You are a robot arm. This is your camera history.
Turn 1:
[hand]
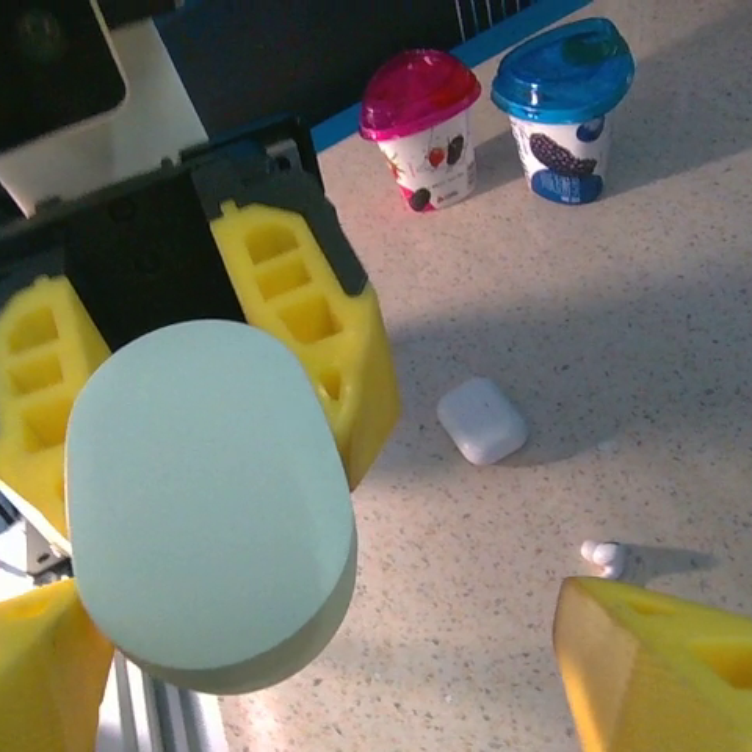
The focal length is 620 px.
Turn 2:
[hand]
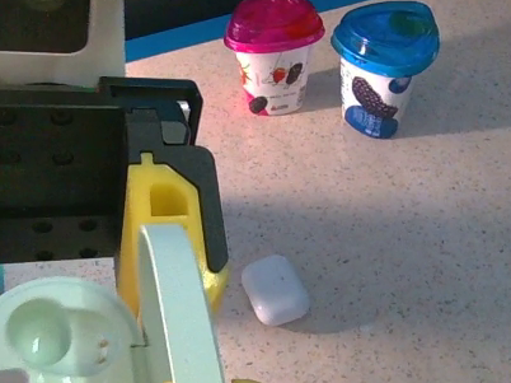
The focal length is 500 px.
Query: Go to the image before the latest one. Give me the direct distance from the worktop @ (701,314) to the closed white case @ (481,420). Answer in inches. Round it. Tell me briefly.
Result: Around 7 in, point to point.
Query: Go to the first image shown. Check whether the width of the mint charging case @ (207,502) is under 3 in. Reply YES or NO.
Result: YES
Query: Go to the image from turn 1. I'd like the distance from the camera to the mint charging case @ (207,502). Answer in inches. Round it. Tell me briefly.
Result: Approximately 3 in.
